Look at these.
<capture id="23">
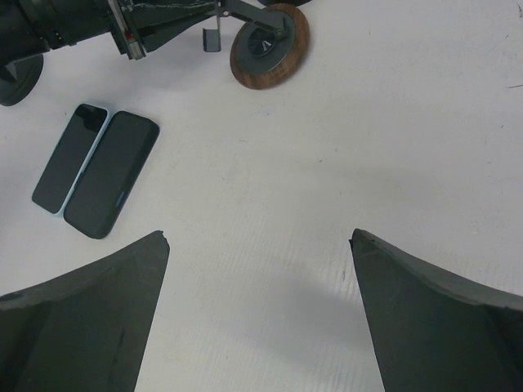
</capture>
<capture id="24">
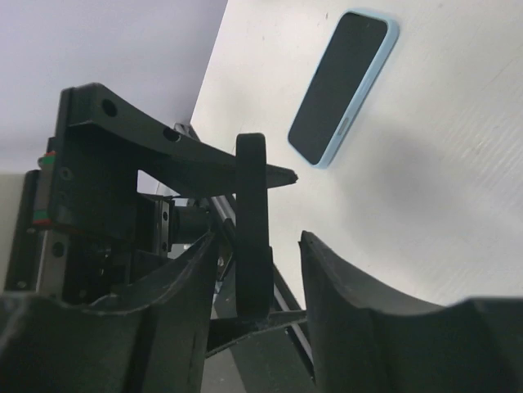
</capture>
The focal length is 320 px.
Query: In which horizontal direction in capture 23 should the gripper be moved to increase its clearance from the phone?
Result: right
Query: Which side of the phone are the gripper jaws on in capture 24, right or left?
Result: left
